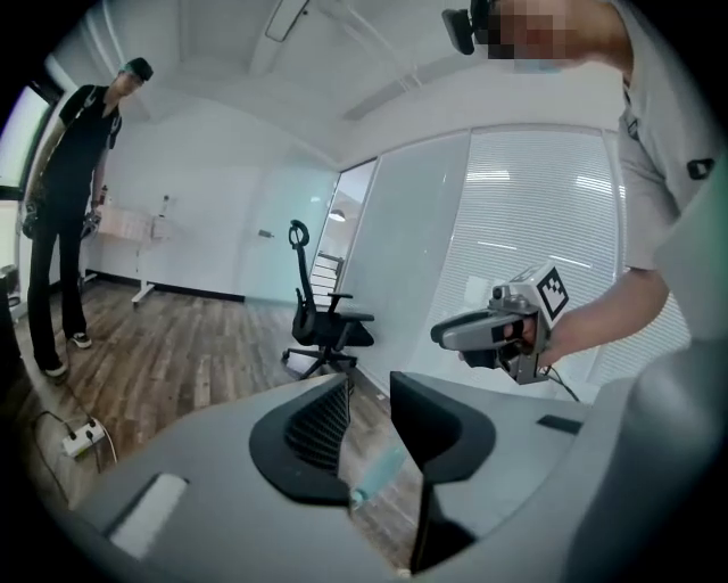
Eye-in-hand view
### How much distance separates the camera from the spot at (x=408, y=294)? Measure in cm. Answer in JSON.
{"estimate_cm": 138.7}

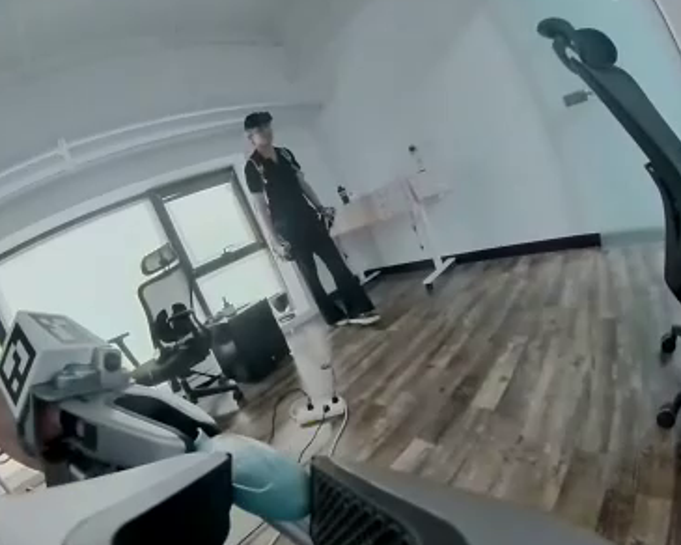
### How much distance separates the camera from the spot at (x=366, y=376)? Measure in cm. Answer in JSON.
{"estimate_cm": 147.5}

